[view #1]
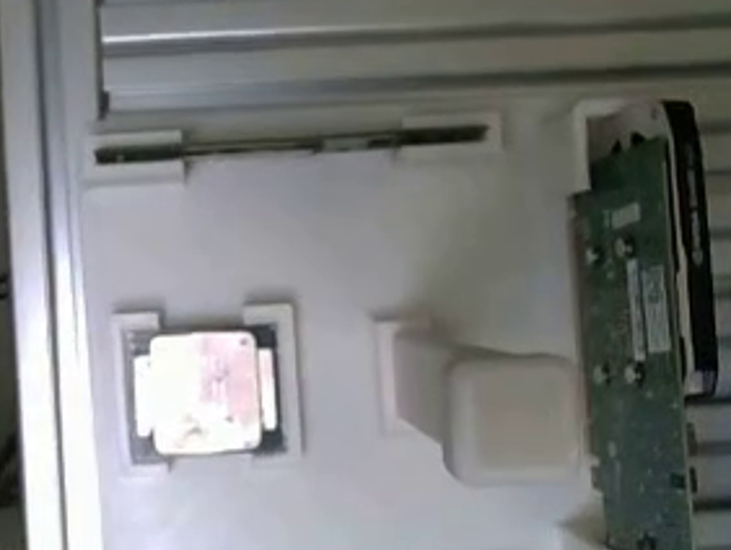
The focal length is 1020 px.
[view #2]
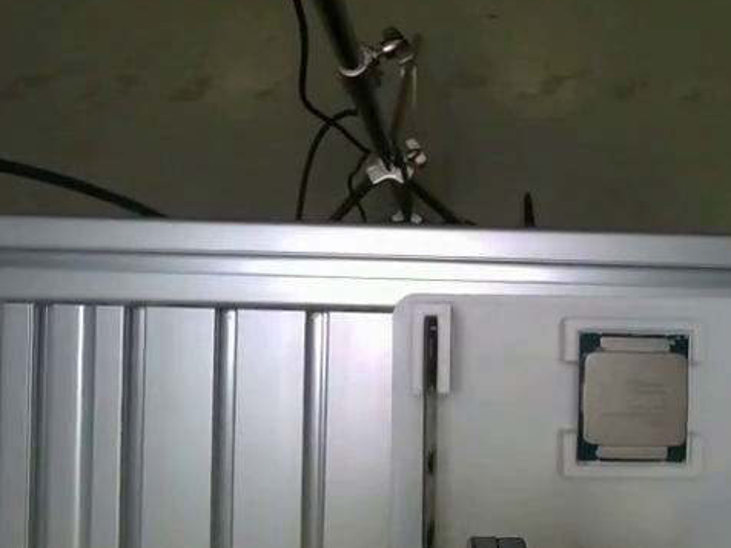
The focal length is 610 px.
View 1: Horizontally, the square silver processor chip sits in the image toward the left.
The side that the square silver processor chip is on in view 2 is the right.
